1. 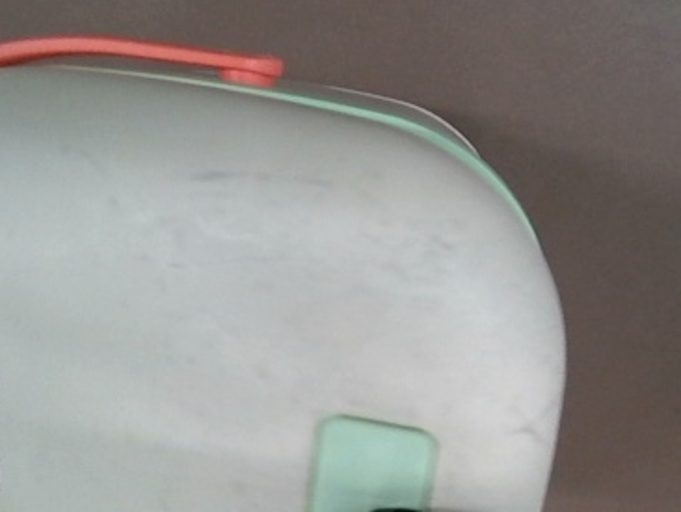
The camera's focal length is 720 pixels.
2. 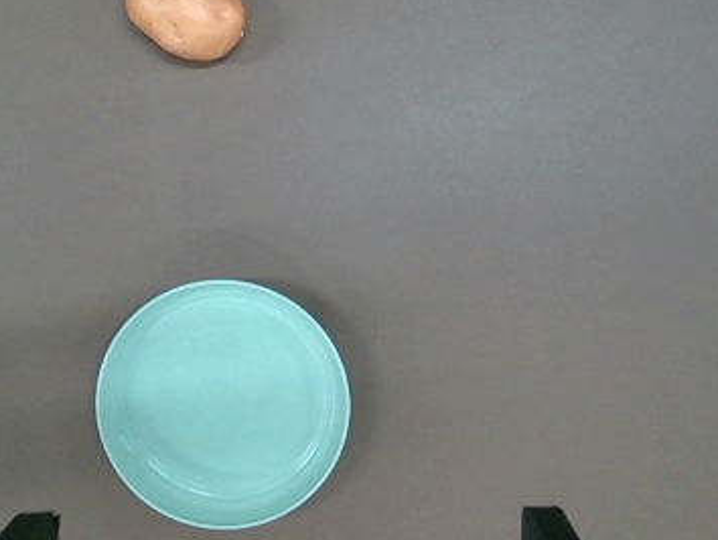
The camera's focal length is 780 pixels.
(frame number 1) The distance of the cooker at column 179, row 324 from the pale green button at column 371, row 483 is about 51 millimeters.
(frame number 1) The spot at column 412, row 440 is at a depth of 147 millimeters.
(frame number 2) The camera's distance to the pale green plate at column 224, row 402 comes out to 632 millimeters.
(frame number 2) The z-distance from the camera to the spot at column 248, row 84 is 613 millimeters.
